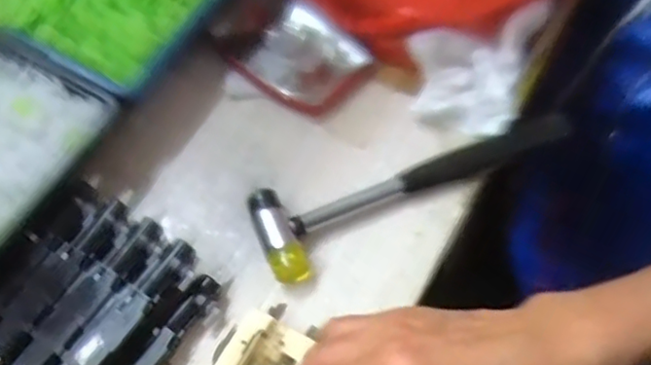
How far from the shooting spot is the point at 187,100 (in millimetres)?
468

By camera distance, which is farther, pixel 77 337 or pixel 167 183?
pixel 167 183

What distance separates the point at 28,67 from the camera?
41.0 cm

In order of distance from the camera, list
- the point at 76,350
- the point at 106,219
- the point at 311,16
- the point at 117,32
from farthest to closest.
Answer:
the point at 311,16 > the point at 117,32 > the point at 106,219 > the point at 76,350

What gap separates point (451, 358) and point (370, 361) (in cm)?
3.4

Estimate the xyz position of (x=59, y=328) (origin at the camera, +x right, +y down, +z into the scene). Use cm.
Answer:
(-15.3, 8.4, 35.1)

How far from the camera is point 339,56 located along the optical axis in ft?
1.61

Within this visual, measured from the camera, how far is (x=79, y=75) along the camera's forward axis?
1.361 feet

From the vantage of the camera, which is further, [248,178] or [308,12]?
[308,12]

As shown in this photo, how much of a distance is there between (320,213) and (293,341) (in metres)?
0.09

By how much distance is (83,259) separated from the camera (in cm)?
36.8

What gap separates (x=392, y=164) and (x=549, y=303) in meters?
0.20

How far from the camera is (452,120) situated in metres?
0.45

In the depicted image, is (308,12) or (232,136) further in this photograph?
(308,12)

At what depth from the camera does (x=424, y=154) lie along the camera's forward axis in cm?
45.5

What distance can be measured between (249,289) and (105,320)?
0.297 ft

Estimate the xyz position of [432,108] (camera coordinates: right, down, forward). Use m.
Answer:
(0.080, -0.055, 0.455)

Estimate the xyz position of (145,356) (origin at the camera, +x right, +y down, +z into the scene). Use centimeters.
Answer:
(-10.5, 10.2, 35.6)

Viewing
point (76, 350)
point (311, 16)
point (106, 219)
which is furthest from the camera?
point (311, 16)

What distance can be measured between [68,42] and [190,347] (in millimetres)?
230

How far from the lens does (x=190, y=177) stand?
17.40 inches

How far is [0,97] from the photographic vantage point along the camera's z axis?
40.2 centimetres
